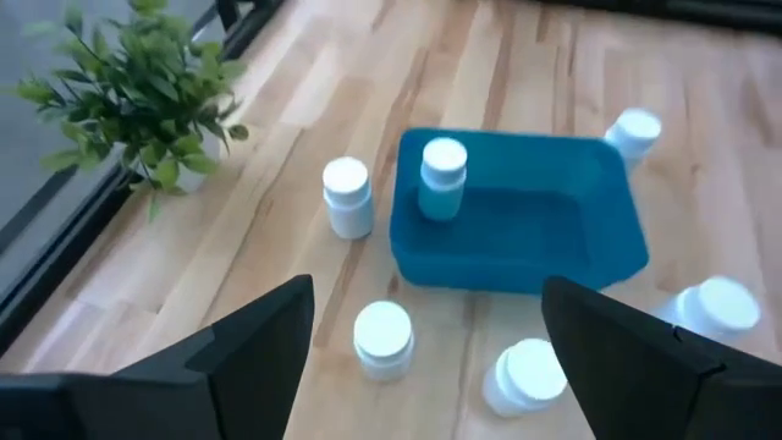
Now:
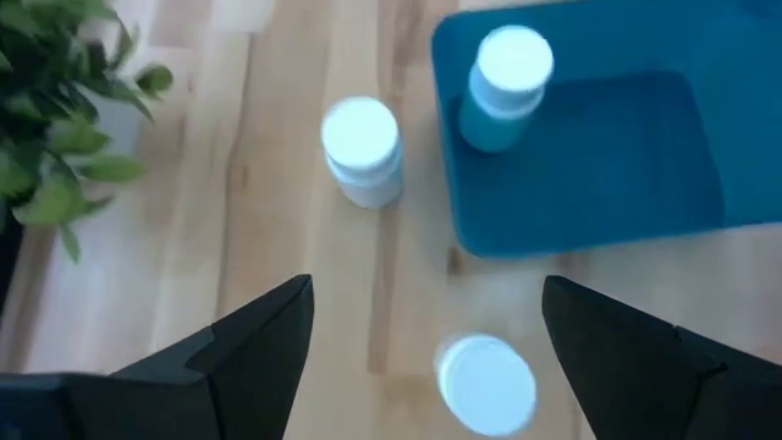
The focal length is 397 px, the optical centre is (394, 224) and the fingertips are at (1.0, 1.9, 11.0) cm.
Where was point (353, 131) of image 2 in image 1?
[343, 173]
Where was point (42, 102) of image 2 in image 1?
[178, 127]
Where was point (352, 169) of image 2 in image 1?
[336, 193]
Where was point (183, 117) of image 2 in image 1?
[244, 165]
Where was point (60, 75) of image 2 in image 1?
[192, 117]
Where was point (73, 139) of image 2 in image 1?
[187, 145]
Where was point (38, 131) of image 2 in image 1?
[170, 140]
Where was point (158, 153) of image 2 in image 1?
[222, 181]
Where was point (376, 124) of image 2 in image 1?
[358, 169]
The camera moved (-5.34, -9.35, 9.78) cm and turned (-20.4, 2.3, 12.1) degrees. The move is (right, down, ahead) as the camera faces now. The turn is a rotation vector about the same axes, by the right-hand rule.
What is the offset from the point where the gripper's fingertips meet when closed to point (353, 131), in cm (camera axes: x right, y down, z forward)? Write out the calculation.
In image 1: (343, 173)
Lens distortion: small
Without the rotation = (343, 173) rotated by (20.4, -2.3, -12.1) degrees = (293, 32)
Shift in y = 32 - 131 = -99 px
Pixels from centre = 32 - 224 = -192 px
Depth = (focal length · move down - pixels from centre · move ahead) / shift = (397 · (-9.35) - (-192) · 9.78) / (-99) = (-3711.95 - (-1877.76)) / (-99) = -1834.19 / (-99) = 18.5 cm
Right of the camera = (x - centre x) · depth / focal length = (353 - 394) · 18.5 / 397 = -1.9 cm
Down from the camera = (y - centre y) · depth / focal length = (131 - 224) · 18.5 / 397 = -4.3 cm
Offset = (right, down, depth) - fingertips = (-1.9, -4.3, 18.5) - (1.0, 1.9, 11.0) = (-2.9, -6.2, 7.5) cm
Between the fingers? no
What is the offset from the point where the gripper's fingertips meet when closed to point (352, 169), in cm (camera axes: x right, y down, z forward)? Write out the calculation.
In image 1: (336, 193)
Lens distortion: small
Without the rotation = (336, 193) rotated by (20.4, -2.3, -12.1) degrees = (292, 57)
Shift in y = 57 - 169 = -112 px
Pixels from centre = 57 - 224 = -167 px
Depth = (focal length · move down - pixels from centre · move ahead) / shift = (397 · (-9.35) - (-167) · 9.78) / (-112) = (-3711.95 - (-1633.26)) / (-112) = -2078.69 / (-112) = 18.6 cm
Right of the camera = (x - centre x) · depth / focal length = (352 - 394) · 18.6 / 397 = -2.0 cm
Down from the camera = (y - centre y) · depth / focal length = (169 - 224) · 18.6 / 397 = -2.6 cm
Offset = (right, down, depth) - fingertips = (-2.0, -2.6, 18.6) - (1.0, 1.9, 11.0) = (-3.0, -4.5, 7.6) cm
Between the fingers? no
